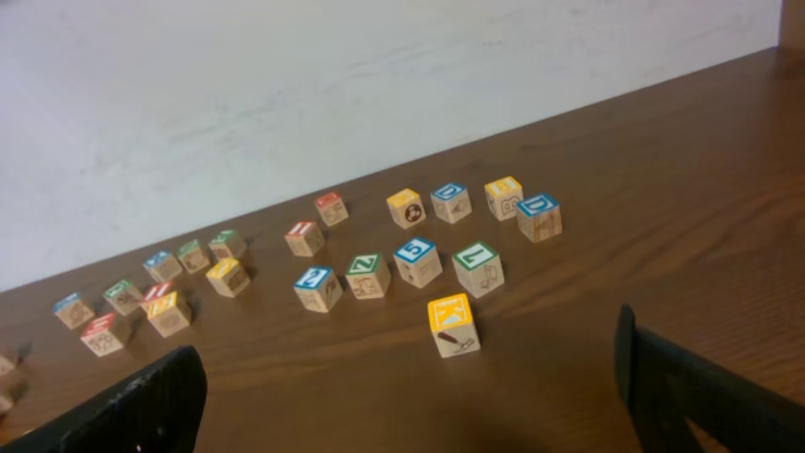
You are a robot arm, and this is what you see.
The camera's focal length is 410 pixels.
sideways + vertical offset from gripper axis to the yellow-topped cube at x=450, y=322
3.6 centimeters to the right / 11.1 centimeters down
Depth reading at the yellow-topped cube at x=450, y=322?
28.8 centimeters
